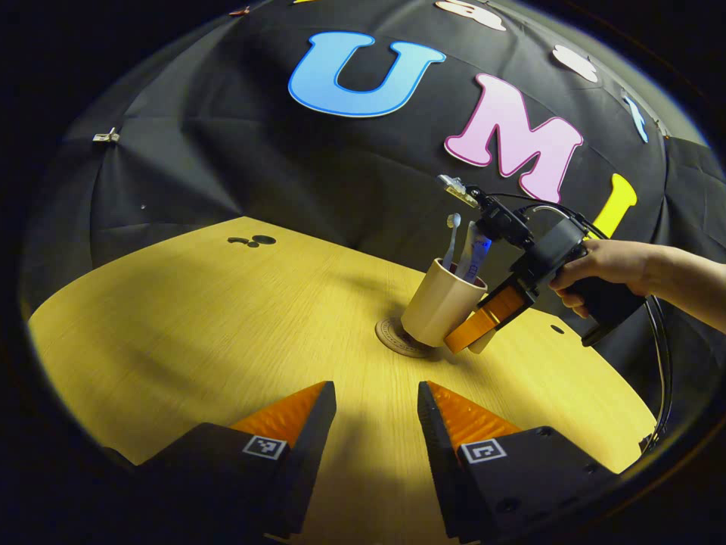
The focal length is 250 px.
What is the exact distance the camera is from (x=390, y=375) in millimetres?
234

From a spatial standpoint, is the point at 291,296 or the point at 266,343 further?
the point at 291,296

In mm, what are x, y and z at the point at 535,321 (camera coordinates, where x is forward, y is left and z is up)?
(564, -500, -161)

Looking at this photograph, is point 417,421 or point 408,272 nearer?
point 417,421

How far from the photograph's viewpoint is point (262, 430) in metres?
0.081

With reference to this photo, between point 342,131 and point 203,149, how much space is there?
361 mm

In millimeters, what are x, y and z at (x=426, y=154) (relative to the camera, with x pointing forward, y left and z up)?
(461, -133, 295)

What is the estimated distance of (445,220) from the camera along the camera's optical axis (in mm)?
550

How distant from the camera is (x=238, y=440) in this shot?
0.064 metres

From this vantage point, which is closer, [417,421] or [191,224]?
[417,421]

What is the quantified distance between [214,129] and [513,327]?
2.991 ft

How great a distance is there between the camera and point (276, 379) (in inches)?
7.27

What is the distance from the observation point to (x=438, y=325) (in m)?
0.267

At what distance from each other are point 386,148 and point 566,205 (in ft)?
1.685

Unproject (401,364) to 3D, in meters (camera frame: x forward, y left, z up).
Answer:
(0.256, -0.043, -0.119)

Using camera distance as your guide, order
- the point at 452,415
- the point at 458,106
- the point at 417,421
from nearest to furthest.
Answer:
the point at 452,415
the point at 417,421
the point at 458,106

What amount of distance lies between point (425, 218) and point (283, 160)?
0.375m

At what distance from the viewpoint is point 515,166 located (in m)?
0.439

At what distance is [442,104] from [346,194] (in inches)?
13.13

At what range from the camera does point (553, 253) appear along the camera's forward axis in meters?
0.175

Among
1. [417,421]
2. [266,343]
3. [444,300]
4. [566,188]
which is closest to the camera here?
[417,421]

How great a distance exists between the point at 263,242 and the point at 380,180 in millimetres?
297

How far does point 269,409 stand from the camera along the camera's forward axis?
0.100 m
